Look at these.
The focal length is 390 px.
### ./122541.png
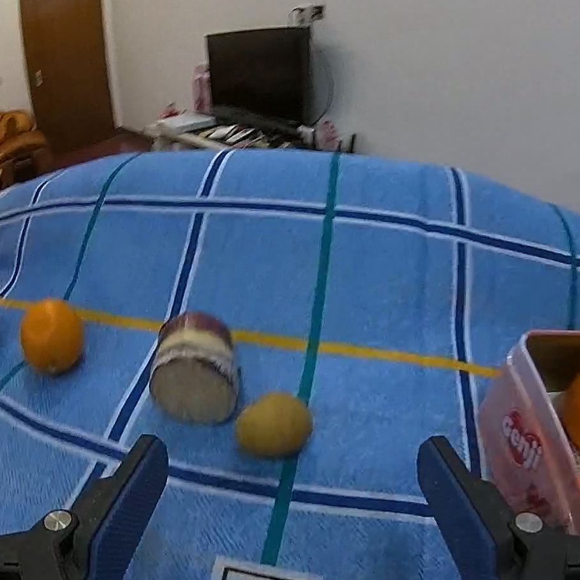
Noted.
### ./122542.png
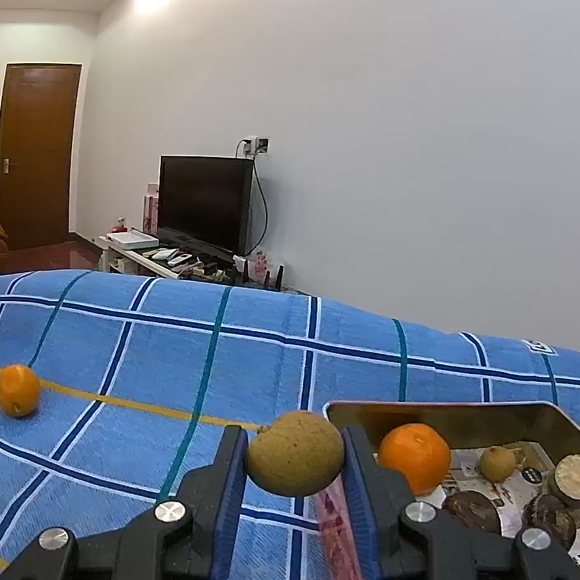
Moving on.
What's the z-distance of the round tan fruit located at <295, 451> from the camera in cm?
10.4 cm
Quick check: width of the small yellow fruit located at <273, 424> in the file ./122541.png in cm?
3.0 cm
